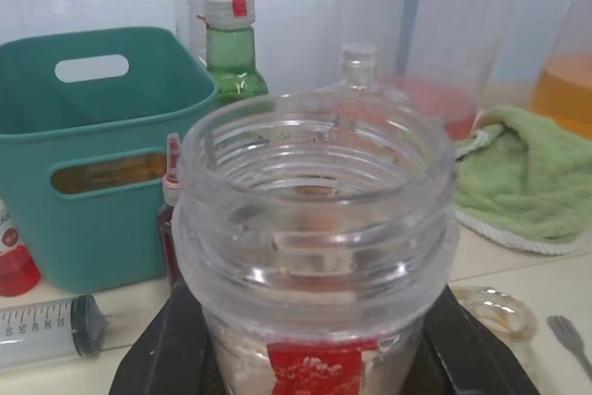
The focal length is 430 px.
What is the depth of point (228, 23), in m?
0.33
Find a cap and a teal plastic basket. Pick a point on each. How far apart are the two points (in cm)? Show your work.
Cap: pixel (228, 10), depth ≈ 32.5 cm
Teal plastic basket: pixel (80, 249), depth ≈ 30.7 cm
Gap across the image ≈ 20.9 cm
Depth gap = 32.5 - 30.7 = 1.8 cm
Total distance = sqrt(gap across the image^2 + depth gap^2) = sqrt(20.9^2 + 1.8^2) = 21.0 cm
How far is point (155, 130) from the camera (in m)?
0.27
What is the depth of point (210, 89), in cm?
30.6
